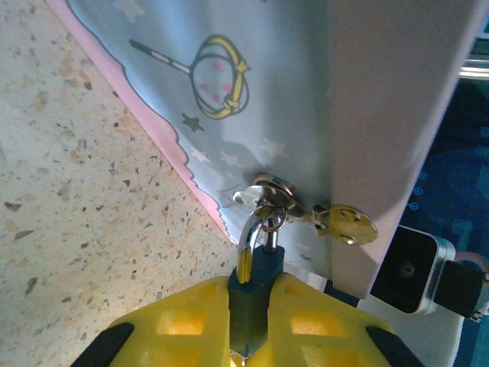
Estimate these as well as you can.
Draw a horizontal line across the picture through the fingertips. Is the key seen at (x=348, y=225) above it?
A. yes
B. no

A. yes

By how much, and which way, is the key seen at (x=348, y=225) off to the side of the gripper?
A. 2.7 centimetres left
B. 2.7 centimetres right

B. 2.7 centimetres right

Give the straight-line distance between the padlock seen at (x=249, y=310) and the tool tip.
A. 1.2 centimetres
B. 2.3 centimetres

A. 1.2 centimetres

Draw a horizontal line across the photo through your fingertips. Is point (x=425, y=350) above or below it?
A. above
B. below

B. below

